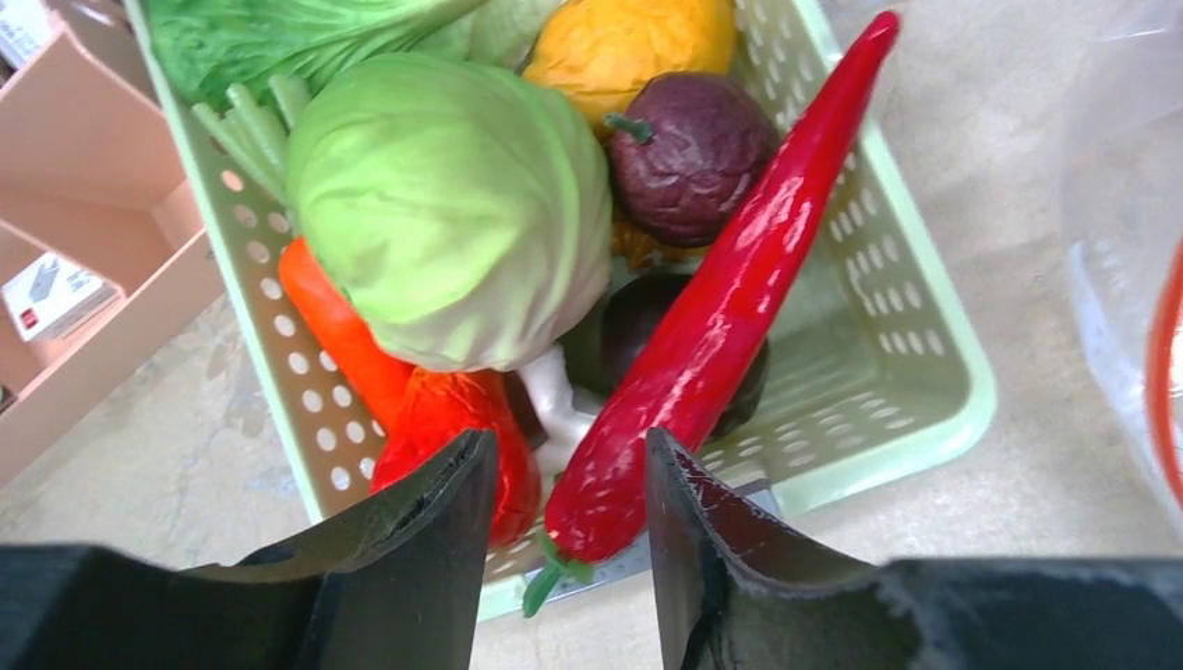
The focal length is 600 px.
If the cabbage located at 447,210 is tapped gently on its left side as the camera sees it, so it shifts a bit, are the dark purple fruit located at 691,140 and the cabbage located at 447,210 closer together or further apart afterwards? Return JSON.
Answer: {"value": "closer together"}
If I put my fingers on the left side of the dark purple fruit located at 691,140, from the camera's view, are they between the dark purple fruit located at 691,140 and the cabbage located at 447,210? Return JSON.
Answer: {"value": "yes"}
